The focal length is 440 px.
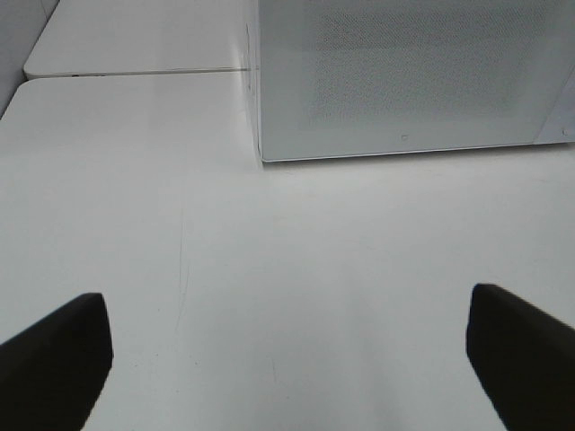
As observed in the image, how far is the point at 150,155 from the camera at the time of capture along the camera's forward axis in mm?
532

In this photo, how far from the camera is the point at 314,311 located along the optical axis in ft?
1.29

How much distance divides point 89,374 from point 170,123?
1.627ft

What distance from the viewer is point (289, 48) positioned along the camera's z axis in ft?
1.31

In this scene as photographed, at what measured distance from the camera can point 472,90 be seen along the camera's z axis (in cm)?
46.2

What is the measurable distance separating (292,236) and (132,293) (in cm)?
16.0

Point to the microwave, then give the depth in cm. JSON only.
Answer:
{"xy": [404, 72], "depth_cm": 43.5}

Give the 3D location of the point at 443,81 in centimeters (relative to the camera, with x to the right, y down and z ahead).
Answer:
(15.9, -11.5, 44.9)

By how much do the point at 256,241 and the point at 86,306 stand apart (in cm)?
33.9

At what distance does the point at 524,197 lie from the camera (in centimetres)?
48.9

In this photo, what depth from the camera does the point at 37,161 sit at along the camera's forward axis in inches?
20.56

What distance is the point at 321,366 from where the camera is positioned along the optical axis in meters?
0.36

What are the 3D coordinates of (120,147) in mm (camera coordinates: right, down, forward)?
(-200, -58, 540)

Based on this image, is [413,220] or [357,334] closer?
[357,334]

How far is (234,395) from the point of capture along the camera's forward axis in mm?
344

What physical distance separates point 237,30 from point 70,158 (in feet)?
1.20

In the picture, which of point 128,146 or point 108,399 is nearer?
point 108,399

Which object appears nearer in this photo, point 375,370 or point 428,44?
point 375,370
